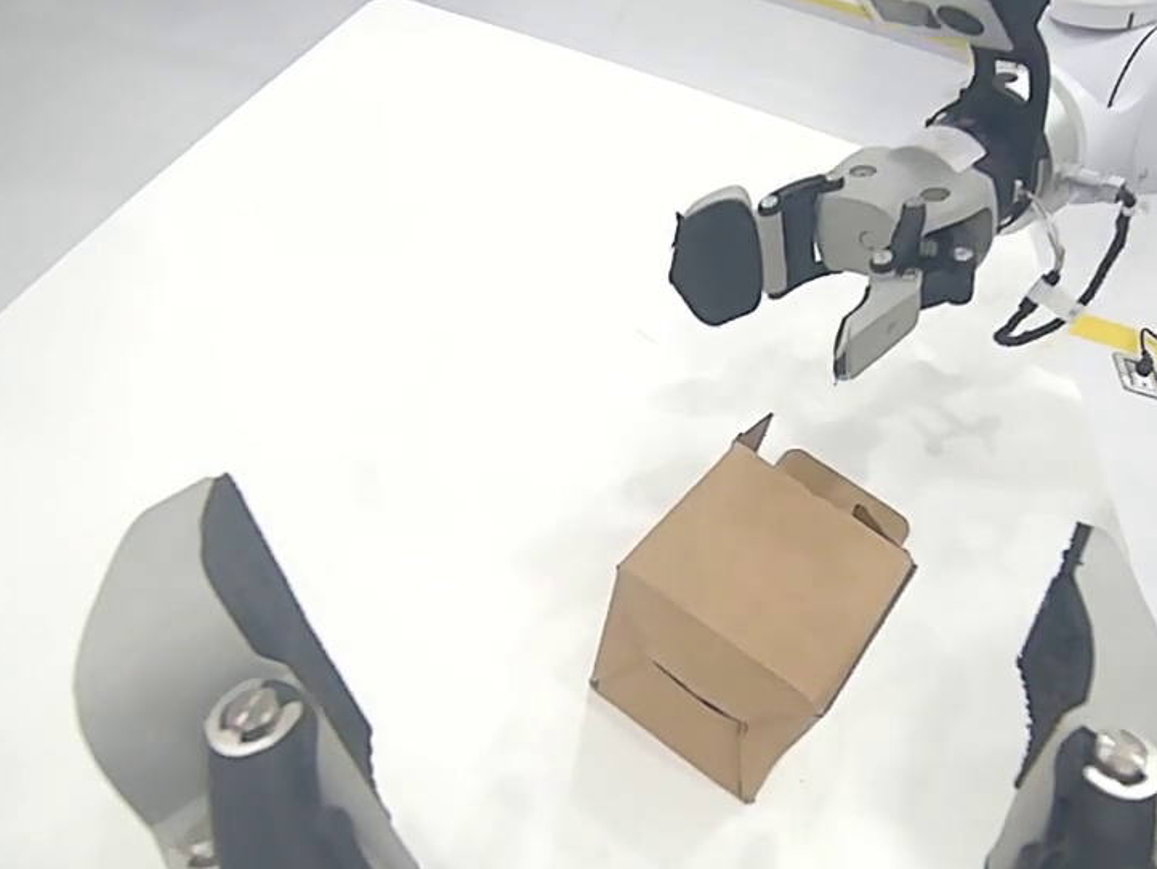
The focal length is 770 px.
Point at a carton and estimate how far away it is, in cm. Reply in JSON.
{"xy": [747, 634], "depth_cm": 23.8}
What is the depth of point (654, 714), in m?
0.29
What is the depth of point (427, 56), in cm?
58.9
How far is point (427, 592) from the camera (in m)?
0.31
